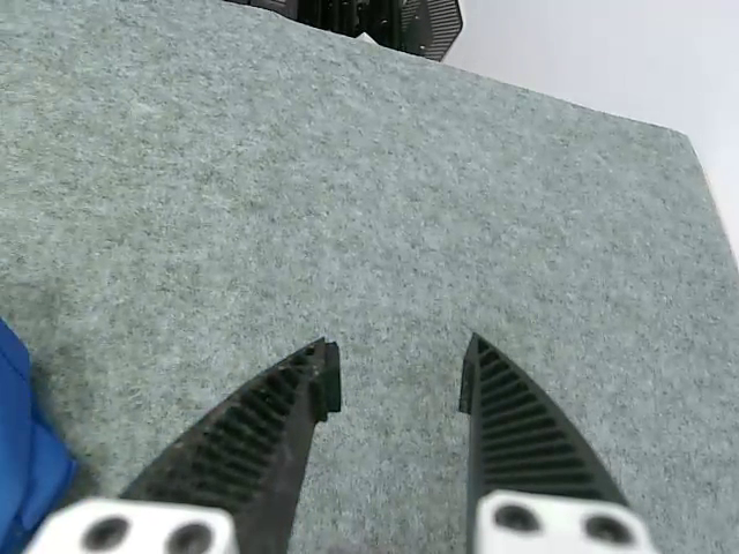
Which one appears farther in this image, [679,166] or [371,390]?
[679,166]

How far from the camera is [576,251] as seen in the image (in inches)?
13.76

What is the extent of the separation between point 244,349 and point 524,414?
184mm

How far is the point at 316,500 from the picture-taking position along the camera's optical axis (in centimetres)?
24.5

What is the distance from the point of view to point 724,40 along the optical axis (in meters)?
0.453

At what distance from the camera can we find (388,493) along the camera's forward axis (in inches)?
10.07

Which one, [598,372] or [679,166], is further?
[679,166]

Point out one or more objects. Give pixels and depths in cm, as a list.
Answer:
- blue shirt (17, 468): 18.5 cm

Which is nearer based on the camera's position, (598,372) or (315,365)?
(315,365)

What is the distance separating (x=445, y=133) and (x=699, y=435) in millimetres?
248

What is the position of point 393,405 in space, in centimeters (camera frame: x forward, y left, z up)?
(27.3, -1.6, -7.1)

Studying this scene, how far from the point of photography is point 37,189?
262mm

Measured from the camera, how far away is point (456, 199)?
0.337 metres

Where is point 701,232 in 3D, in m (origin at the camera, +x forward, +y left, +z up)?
(0.391, -0.252, 0.027)

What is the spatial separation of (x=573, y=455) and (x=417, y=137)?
11.12 inches

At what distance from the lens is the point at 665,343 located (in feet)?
1.120

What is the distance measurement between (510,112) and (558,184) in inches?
2.48

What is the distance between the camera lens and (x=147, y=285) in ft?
0.852
